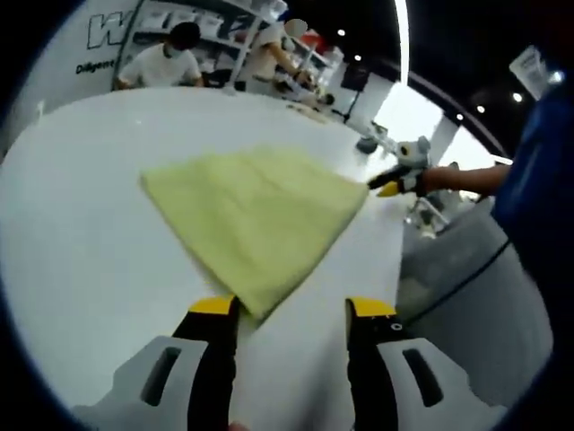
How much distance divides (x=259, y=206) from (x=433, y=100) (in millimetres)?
5874

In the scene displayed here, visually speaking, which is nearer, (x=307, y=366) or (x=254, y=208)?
(x=307, y=366)

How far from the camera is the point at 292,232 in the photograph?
22.5cm

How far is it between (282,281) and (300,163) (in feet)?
0.952

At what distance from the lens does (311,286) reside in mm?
175

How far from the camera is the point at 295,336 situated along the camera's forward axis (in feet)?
0.430

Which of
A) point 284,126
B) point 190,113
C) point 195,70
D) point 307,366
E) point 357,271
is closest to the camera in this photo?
point 307,366

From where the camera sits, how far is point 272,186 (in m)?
0.284

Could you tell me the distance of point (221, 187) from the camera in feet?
0.774

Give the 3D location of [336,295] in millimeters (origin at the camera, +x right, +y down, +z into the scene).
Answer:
(46, 80, 177)

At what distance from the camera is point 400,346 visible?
0.185 feet

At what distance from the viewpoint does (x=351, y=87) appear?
1764mm

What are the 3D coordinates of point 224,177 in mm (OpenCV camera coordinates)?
(-95, -55, 255)

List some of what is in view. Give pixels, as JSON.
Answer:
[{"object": "outstretched bare forearm", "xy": [466, 178]}]

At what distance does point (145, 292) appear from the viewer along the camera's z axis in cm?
10.5

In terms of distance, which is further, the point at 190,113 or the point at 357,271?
the point at 190,113

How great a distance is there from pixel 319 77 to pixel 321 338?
4.858 meters

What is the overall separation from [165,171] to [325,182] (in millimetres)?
289
